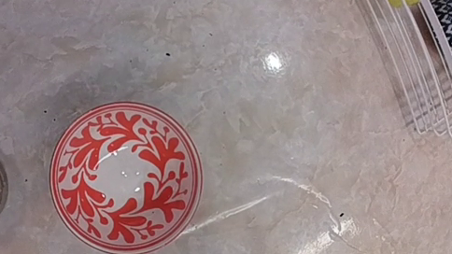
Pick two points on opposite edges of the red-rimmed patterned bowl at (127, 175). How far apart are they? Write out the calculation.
True span ≈ 11.4 cm
Opposite edges: (50, 178), (202, 178)
Span in pixels = 202 - 50 = 152 px
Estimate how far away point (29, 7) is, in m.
0.289
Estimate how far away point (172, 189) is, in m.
0.272
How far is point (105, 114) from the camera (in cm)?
24.4
